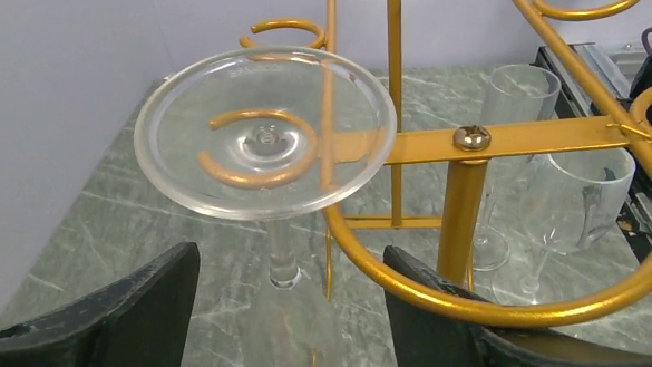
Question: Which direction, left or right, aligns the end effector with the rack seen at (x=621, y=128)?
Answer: Right

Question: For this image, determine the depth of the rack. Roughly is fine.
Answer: About 11 cm

